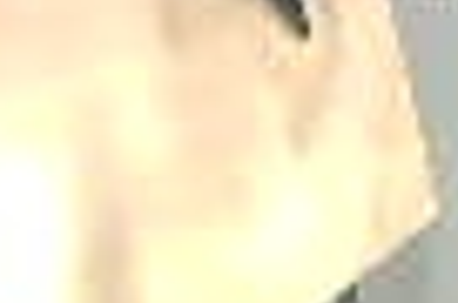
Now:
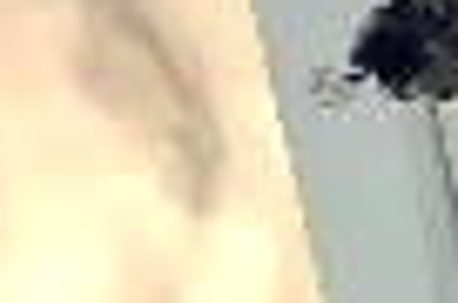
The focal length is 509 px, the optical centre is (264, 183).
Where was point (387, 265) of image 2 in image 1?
out of view
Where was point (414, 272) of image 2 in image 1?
out of view
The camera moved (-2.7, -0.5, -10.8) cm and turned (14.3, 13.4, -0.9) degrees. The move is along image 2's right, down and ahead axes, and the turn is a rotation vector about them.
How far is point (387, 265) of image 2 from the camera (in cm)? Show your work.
In image 1: out of view, so can't triangulate
Depth by eye ≈ 124.8 cm
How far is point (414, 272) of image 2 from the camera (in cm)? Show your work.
In image 1: out of view, so can't triangulate
Depth by eye ≈ 121.5 cm
